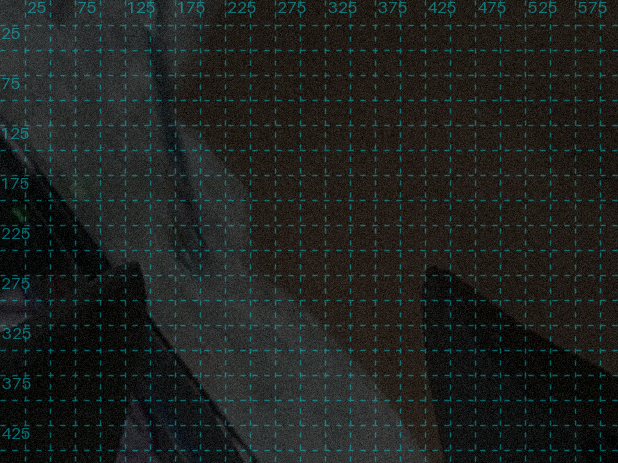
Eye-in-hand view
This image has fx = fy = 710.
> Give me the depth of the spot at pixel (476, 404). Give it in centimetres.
approximately 10.6cm
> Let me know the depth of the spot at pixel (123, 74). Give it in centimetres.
approximately 32.2cm
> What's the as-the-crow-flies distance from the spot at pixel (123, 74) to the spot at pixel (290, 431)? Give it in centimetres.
approximately 18.9cm
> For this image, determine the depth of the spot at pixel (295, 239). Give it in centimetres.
approximately 27.7cm
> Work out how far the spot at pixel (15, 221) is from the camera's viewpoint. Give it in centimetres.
approximately 45.4cm
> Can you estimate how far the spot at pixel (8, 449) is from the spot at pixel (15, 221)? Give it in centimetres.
approximately 39.9cm
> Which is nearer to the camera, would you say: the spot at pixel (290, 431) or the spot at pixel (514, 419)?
the spot at pixel (514, 419)
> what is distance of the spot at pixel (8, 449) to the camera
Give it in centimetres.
approximately 8.6cm
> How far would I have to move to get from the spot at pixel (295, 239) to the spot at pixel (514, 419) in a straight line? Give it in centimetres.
approximately 19.4cm
